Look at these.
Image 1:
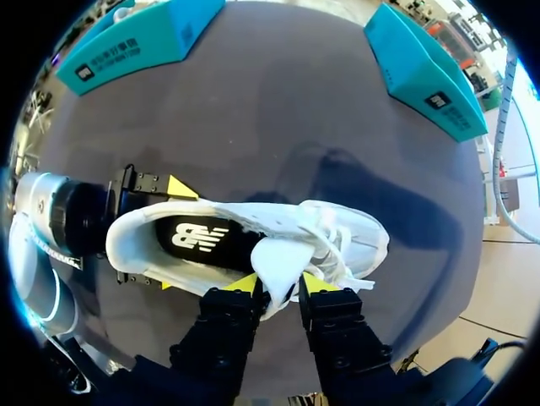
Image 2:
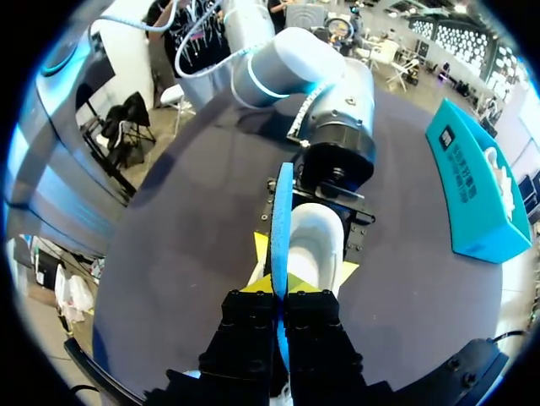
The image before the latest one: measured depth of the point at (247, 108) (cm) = 22
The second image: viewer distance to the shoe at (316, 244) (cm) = 14
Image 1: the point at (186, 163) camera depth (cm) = 20
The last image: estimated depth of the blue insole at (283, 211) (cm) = 9
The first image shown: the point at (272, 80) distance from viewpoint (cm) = 22
